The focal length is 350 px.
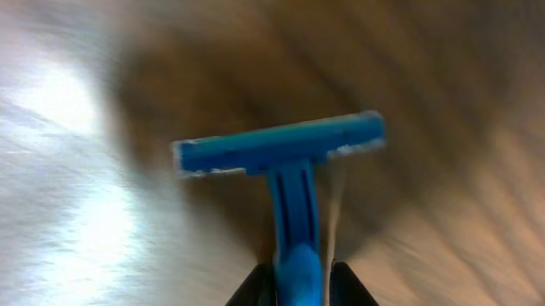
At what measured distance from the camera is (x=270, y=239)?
0.307ft

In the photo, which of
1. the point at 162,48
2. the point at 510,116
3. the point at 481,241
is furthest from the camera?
the point at 481,241

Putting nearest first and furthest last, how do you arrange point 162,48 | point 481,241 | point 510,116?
point 162,48, point 510,116, point 481,241

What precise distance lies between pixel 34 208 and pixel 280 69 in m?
0.06

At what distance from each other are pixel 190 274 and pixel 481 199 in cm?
9.0

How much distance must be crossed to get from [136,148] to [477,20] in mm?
82

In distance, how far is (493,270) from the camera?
0.397 ft

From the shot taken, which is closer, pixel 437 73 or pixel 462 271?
pixel 437 73

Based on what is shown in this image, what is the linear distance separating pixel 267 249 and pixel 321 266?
0.058ft

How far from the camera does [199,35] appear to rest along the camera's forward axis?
0.222ft

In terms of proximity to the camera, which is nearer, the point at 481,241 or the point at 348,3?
the point at 348,3

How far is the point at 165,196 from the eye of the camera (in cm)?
8.3

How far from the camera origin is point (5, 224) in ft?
0.26

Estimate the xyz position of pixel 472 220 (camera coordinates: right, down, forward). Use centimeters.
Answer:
(6.4, 2.2, 10.7)

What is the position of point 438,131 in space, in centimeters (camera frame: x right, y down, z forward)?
(4.4, -0.6, 8.8)

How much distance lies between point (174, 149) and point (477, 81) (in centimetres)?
7.5

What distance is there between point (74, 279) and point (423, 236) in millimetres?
99

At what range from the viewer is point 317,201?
0.09 meters

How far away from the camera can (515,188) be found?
10.4cm

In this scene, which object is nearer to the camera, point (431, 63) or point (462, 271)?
point (431, 63)

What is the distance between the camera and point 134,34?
0.217ft

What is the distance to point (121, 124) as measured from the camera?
7.3 cm

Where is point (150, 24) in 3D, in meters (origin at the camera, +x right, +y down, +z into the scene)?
(-0.023, -0.024, 0.066)
